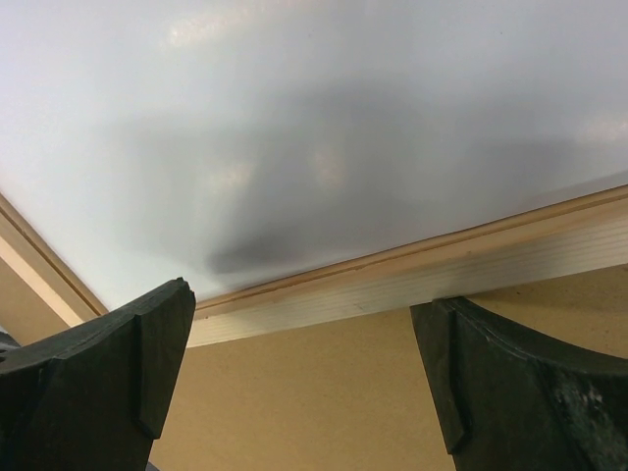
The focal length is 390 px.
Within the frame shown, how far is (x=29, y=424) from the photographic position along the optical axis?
65 mm

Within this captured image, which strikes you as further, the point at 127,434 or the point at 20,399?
the point at 127,434

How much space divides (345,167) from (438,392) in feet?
0.250

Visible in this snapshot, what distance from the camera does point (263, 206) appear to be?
139mm

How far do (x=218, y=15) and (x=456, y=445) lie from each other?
134 millimetres

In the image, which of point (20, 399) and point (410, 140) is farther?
point (410, 140)

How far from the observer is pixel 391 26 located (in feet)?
0.314

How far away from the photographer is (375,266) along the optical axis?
0.415 ft

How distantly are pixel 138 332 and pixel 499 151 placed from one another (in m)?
0.110

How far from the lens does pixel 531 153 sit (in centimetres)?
10.4

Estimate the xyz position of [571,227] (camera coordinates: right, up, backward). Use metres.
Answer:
(0.066, 0.003, -0.098)

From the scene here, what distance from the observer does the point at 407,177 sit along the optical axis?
0.118 m

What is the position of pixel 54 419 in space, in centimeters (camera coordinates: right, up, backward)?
(-4.8, -3.4, -7.0)

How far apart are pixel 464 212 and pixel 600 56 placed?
1.93 inches

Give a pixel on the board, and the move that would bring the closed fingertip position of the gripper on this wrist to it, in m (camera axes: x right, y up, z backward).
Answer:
[324,216], offset (0.009, 0.027, 0.015)

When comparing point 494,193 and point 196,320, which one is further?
point 196,320

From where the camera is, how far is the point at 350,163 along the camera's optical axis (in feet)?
0.393

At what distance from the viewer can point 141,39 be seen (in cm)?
11.5
